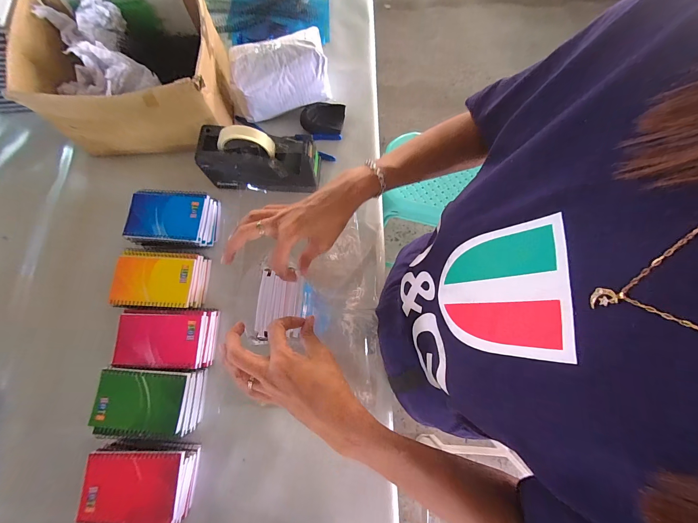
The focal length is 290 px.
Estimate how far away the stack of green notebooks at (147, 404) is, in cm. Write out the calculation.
Edge pixels: (93, 403), (204, 404)
Physical size ~ 17.1 cm
Apparent size = sqrt((204 - 93)**2 + (404 - 403)**2) = 111 px
Distance = focal length * physical size / apparent size = 290 * 17.1 / 111 = 44.7 cm
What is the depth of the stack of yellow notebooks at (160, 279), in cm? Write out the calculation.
Edge pixels: (113, 276), (209, 283)
Physical size ~ 16.4 cm
Apparent size = sqrt((209 - 113)**2 + (283 - 276)**2) = 96 px
Distance = focal length * physical size / apparent size = 290 * 16.4 / 96 = 49.5 cm
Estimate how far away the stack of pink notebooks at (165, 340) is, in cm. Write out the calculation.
Edge pixels: (115, 340), (217, 340)
Physical size ~ 16.8 cm
Apparent size = 217 - 115 = 102 px
Distance = focal length * physical size / apparent size = 290 * 16.8 / 102 = 47.8 cm
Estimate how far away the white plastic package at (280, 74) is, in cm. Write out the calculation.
Edge pixels: (230, 88), (328, 64)
Physical size ~ 19.8 cm
Apparent size = sqrt((328 - 230)**2 + (88 - 64)**2) = 101 px
Distance = focal length * physical size / apparent size = 290 * 19.8 / 101 = 56.9 cm
